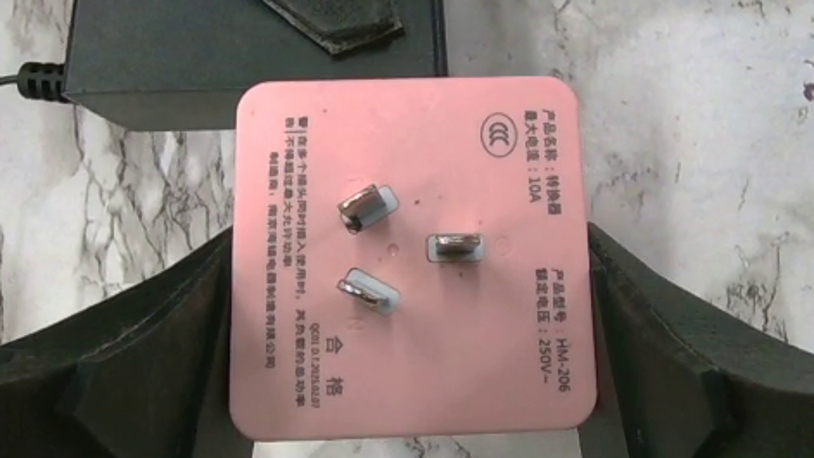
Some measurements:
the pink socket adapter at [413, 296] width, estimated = 6 cm
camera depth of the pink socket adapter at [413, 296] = 11 cm
